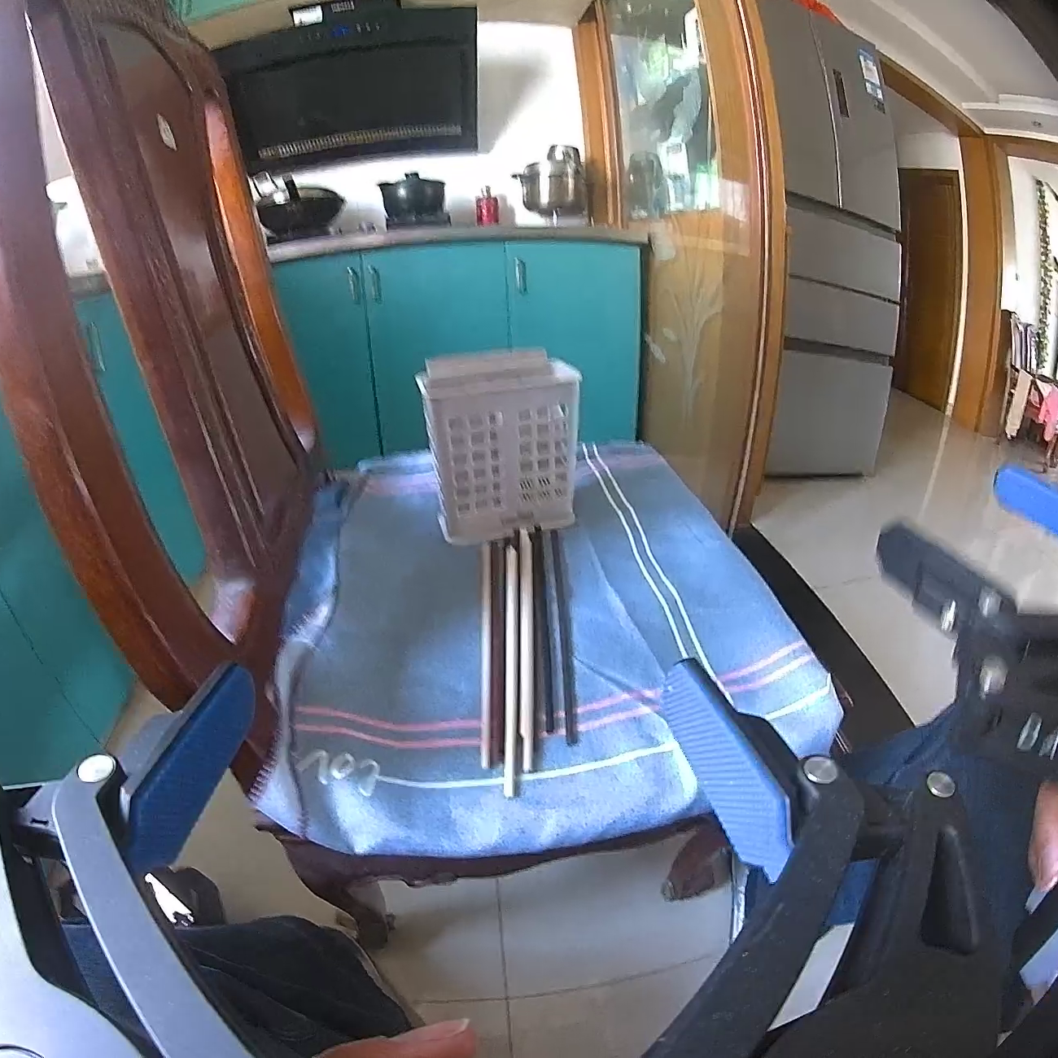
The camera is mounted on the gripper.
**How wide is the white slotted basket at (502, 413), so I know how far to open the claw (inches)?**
5.4

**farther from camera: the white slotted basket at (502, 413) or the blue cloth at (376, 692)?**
white slotted basket

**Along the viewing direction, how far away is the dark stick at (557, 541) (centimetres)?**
47.2

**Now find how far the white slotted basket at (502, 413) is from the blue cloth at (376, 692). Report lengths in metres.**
0.254

